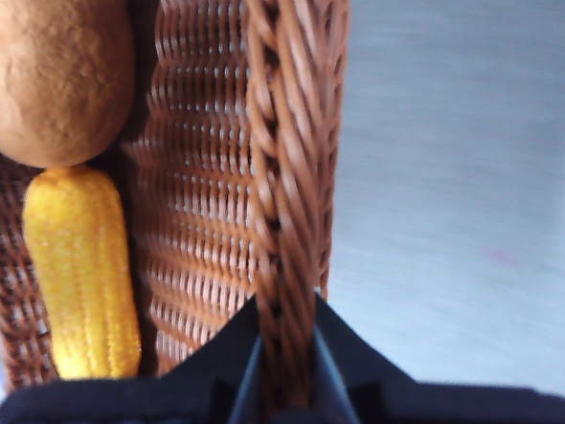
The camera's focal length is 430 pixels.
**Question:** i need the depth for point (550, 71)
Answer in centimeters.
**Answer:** 29.0 cm

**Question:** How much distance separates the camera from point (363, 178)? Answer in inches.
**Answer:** 13.4 in

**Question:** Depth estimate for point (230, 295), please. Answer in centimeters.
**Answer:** 17.7 cm

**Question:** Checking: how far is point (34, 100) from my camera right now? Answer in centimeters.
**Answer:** 15.9 cm

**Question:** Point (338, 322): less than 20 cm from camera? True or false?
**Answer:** True

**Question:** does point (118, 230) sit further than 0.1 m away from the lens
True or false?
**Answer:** True

